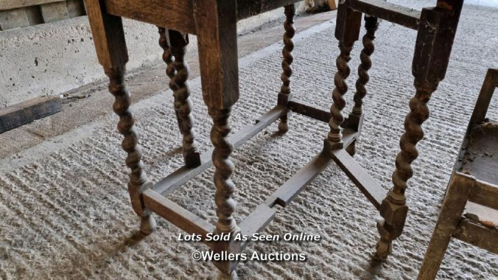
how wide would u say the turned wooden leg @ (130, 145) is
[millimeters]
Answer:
I'd put it at 47 millimeters.
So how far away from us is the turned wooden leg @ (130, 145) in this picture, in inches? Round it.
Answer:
It's roughly 60 inches from the lens.
